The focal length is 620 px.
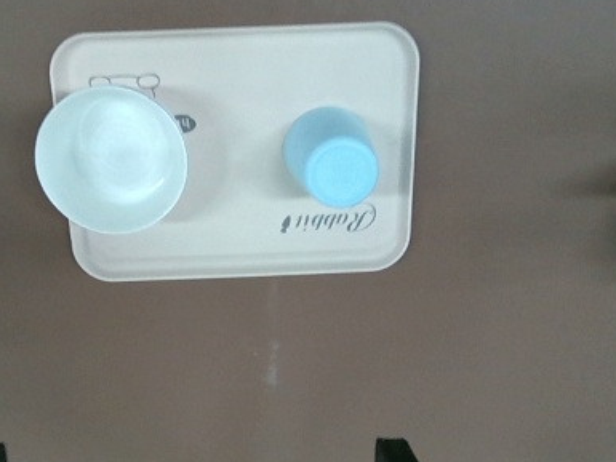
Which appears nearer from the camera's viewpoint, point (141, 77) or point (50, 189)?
point (50, 189)

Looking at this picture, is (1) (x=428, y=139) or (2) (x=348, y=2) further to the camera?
(1) (x=428, y=139)

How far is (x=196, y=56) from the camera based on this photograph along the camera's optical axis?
1.657ft

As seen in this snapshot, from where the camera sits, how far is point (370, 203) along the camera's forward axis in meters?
0.569

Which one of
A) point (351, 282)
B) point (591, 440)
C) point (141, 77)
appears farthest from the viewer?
point (591, 440)

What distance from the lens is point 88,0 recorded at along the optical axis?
0.478 meters

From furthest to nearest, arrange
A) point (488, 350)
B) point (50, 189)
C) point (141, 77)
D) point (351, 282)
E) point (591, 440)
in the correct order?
point (591, 440) → point (488, 350) → point (351, 282) → point (141, 77) → point (50, 189)

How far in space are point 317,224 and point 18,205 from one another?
10.63 inches

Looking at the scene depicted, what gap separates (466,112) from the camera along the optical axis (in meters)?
0.553

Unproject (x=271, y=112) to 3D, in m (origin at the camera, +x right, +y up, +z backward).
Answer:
(-0.032, 0.101, -0.529)

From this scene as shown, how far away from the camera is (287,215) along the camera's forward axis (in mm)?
563

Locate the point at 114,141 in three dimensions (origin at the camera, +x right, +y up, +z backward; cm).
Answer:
(-16.2, 7.5, -50.4)

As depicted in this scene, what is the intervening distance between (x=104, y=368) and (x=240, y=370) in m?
0.134

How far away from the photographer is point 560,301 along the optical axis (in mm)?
629

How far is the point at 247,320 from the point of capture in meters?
0.596

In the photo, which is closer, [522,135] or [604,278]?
[522,135]

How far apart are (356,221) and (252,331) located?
14.7 cm

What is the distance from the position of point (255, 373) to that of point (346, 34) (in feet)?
1.085

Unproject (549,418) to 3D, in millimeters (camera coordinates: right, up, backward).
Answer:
(248, -194, -677)

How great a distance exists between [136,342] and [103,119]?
0.731ft

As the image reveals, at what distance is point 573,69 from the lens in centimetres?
55.1

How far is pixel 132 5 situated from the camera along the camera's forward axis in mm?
484

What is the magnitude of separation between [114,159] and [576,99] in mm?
400
